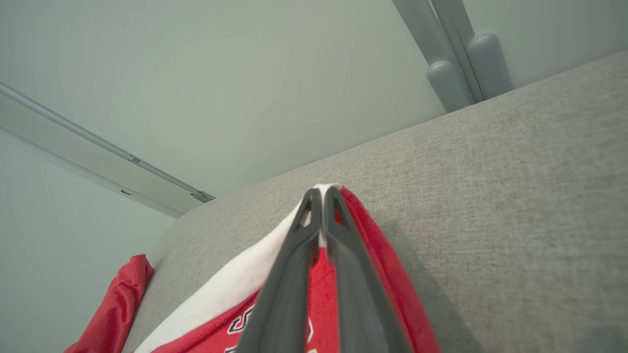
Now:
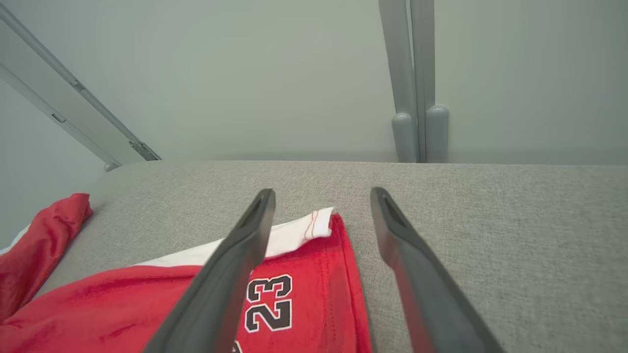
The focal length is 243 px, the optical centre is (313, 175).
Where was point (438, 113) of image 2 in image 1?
[483, 43]
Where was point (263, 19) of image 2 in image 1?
[251, 29]
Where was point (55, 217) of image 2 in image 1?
[120, 284]
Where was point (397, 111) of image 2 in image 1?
[430, 62]
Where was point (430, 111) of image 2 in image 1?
[471, 45]
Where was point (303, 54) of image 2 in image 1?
[303, 46]
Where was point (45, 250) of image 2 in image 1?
[117, 318]
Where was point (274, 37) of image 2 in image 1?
[268, 42]
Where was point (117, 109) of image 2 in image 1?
[171, 168]
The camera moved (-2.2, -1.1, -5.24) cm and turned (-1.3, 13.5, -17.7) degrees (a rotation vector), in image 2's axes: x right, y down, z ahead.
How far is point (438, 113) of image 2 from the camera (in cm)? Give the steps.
In image 1: (483, 43)
Lens distortion: small
Without the rotation = (483, 43) rotated by (1.3, -13.5, 17.7) degrees = (438, 97)
Parallax in y = 97 - 113 = -16 px
Pixels from centre = 97 - 175 = -78 px
Depth = (focal length · move down - pixels from centre · move ahead) / parallax = (243 · (-1.1) - (-78) · (-5.24)) / (-16) = (-267.3 - 408.72) / (-16) = -676.02 / (-16) = 42.3 cm
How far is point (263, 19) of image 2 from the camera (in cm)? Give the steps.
In image 1: (251, 29)
Lens distortion: small
Without the rotation = (251, 29) rotated by (1.3, -13.5, 17.7) degrees = (239, -11)
Parallax in y = -11 - 19 = -30 px
Pixels from centre = -11 - 175 = -186 px
Depth = (focal length · move down - pixels from centre · move ahead) / parallax = (243 · (-1.1) - (-186) · (-5.24)) / (-30) = (-267.3 - 974.64) / (-30) = -1241.94 / (-30) = 41.4 cm
